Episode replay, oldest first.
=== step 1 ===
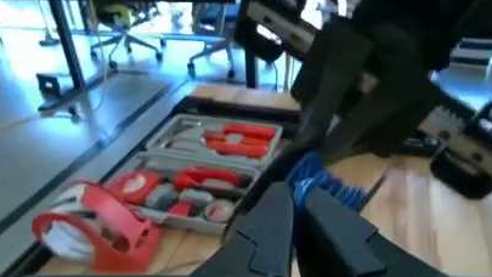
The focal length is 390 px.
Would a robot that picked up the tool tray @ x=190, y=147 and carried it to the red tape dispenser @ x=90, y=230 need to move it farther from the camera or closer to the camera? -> Closer.
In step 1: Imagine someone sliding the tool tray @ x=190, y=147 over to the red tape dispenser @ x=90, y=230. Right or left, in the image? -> Left.
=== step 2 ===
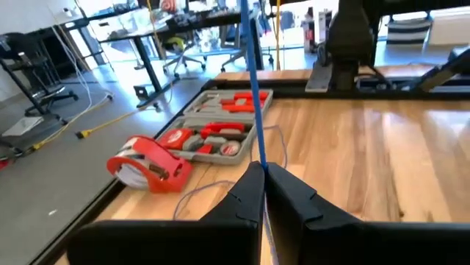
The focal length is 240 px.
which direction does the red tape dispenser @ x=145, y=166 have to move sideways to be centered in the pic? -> Right.
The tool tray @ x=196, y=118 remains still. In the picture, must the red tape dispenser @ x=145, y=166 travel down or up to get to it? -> Up.
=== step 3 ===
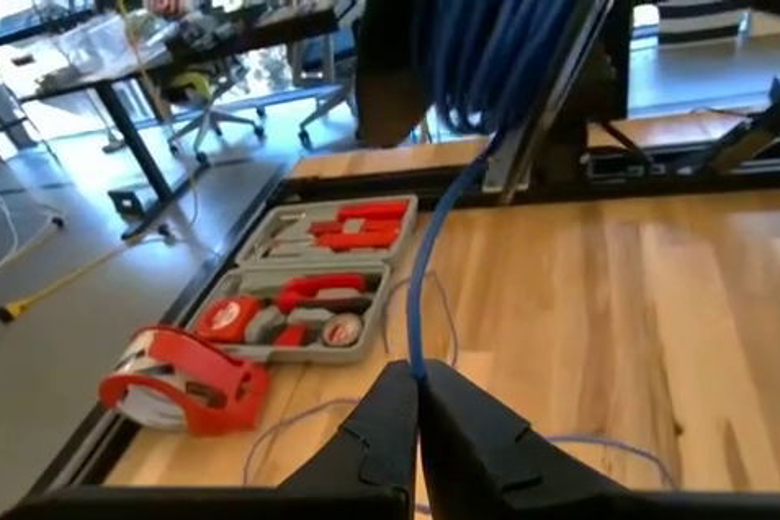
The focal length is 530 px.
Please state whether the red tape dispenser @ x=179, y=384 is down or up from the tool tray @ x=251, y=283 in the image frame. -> Down.
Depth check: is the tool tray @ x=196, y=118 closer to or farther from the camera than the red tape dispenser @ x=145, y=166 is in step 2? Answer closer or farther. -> Farther.
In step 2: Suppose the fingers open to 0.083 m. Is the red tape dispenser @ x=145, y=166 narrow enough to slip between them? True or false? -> False.
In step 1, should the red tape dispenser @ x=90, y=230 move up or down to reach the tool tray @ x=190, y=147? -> Up.
